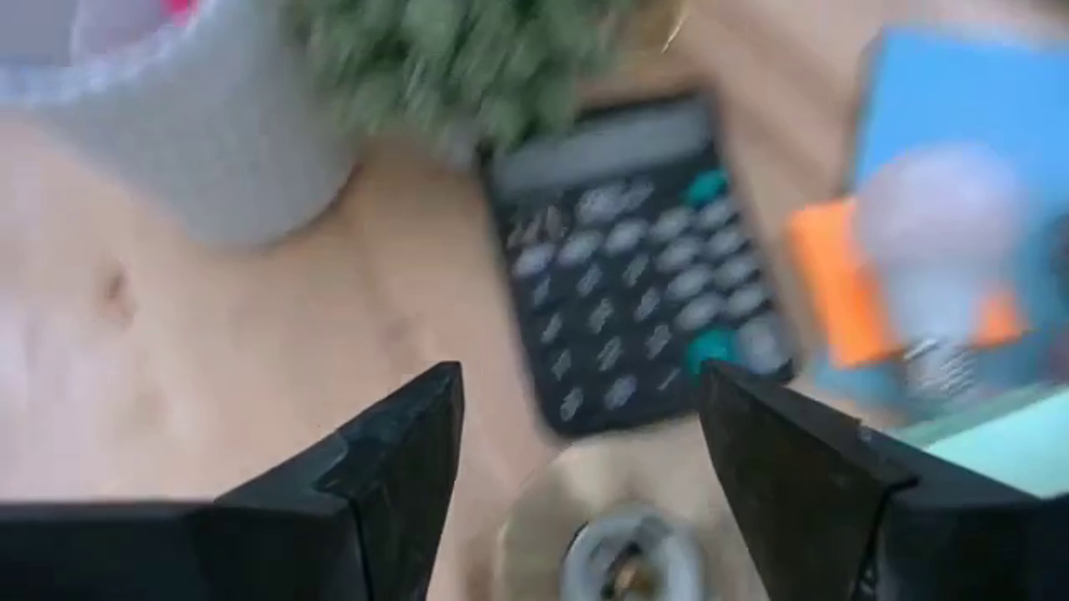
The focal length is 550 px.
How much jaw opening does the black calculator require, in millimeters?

Around 111 mm.

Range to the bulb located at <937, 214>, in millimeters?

Around 229 mm.

